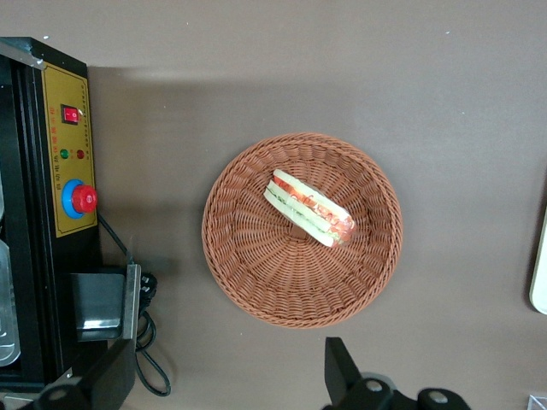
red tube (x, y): not found
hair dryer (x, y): hair dryer not visible
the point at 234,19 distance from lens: 50.2cm
